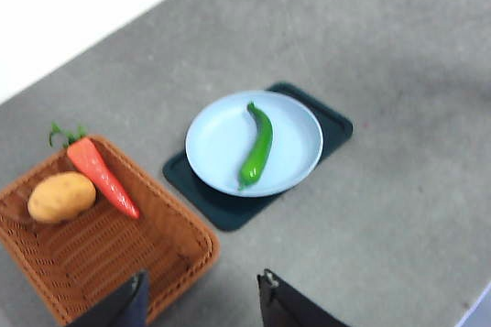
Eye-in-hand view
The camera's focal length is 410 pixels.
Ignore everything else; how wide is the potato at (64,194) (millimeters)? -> My estimate is 62 mm.
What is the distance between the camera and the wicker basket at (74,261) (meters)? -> 0.559 m from the camera.
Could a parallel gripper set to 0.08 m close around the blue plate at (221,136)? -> no
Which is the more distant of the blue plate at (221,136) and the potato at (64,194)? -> The blue plate sits farther back.
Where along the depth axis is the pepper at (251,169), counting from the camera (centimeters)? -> Close to 59.1 cm.
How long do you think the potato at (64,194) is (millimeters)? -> Roughly 91 mm at its longest.
